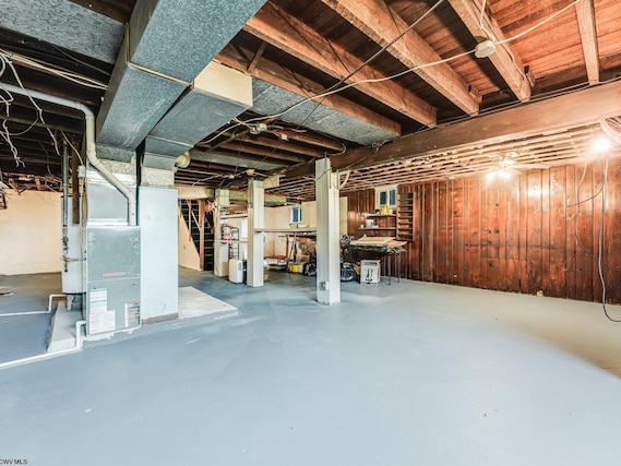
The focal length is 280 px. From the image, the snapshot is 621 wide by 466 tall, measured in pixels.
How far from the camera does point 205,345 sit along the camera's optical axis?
9.27ft

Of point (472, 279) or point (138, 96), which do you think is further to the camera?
point (472, 279)

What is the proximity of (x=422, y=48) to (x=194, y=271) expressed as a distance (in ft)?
25.4

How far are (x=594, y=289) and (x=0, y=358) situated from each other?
25.7 feet

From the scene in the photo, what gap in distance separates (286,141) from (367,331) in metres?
2.84

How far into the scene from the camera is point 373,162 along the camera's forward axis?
4.25m

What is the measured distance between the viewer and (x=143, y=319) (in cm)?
324

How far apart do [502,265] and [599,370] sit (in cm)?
362

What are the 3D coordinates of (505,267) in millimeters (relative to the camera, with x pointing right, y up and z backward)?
(3843, -692, -5677)

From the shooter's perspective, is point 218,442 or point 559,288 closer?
point 218,442

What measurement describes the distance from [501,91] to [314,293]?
13.0ft

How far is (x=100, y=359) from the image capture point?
249cm

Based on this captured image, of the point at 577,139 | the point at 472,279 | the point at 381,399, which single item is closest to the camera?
the point at 381,399

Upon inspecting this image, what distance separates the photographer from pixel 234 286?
19.6ft

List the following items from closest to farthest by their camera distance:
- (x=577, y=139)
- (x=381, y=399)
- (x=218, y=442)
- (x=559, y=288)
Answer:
(x=218, y=442) < (x=381, y=399) < (x=577, y=139) < (x=559, y=288)

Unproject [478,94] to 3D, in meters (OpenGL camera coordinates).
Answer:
(1.82, 1.50, -3.13)

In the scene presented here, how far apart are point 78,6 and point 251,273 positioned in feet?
16.4

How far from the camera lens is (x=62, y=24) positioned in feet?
5.03

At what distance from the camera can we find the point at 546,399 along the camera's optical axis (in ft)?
6.49

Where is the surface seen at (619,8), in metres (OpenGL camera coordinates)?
(1.98, 1.44, -1.87)

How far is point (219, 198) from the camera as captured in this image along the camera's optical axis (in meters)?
7.19

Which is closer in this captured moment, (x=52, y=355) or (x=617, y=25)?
(x=617, y=25)

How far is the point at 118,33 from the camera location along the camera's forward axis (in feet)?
5.37
